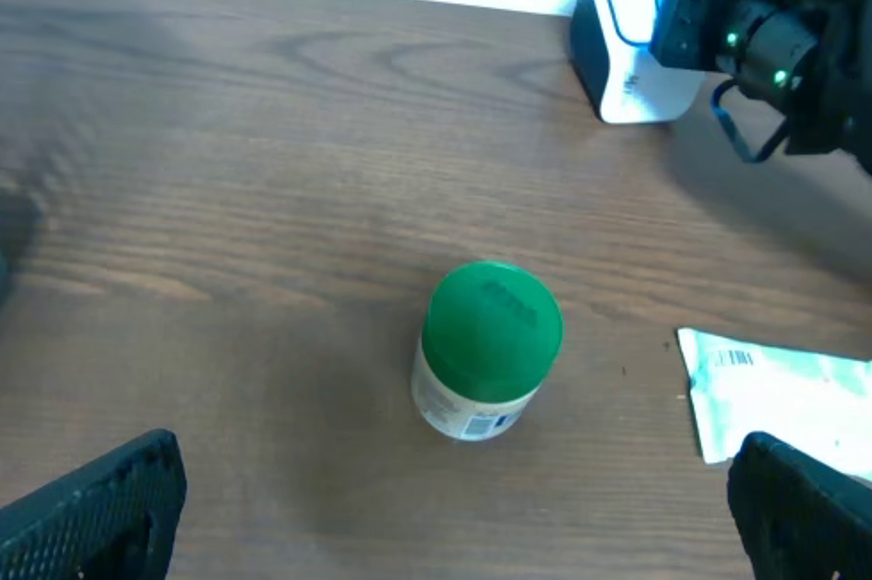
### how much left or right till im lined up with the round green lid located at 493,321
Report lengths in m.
Right: 0.019 m

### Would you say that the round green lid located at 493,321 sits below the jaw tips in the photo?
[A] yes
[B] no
B

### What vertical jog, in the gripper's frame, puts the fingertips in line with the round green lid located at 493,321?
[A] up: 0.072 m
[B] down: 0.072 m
B

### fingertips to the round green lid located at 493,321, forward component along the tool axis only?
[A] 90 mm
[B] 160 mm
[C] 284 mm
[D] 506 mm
B

